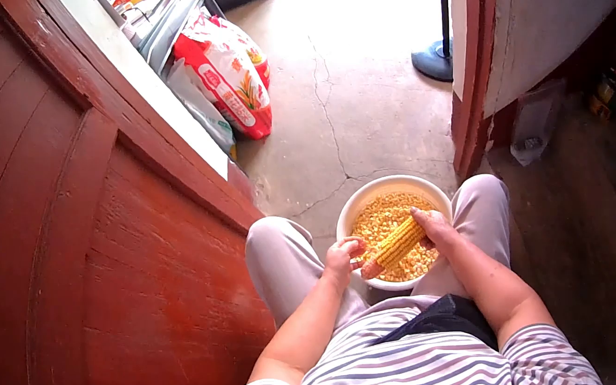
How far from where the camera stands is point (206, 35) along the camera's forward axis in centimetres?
97.4

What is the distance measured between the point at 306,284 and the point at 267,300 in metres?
0.090

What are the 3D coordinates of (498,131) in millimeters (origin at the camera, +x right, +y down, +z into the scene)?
(587, -174, 721)

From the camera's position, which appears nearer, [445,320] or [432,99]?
[445,320]

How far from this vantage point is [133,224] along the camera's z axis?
438mm

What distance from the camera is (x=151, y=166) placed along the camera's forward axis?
511 mm

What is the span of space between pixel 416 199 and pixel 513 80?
1.352 ft

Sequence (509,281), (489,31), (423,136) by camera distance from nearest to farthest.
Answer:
(509,281) < (489,31) < (423,136)

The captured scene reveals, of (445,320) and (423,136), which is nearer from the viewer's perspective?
(445,320)

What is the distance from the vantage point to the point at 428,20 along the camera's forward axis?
167.2 centimetres

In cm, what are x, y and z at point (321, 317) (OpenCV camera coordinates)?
(2.3, 22.1, 47.1)

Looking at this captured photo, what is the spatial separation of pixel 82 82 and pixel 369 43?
155.1cm

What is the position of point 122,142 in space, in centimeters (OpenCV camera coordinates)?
(-33.9, -8.5, 43.7)

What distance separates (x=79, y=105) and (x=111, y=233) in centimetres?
21.8

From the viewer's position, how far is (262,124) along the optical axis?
1323 mm

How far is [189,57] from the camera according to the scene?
92.8 centimetres

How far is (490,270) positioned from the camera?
383 millimetres

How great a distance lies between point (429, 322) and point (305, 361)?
19.9cm

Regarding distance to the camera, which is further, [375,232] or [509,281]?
[375,232]

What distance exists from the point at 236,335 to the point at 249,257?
0.765 feet

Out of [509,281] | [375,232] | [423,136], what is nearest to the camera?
[509,281]

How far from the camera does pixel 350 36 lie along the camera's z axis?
5.281 feet

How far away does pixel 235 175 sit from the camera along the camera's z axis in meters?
1.079
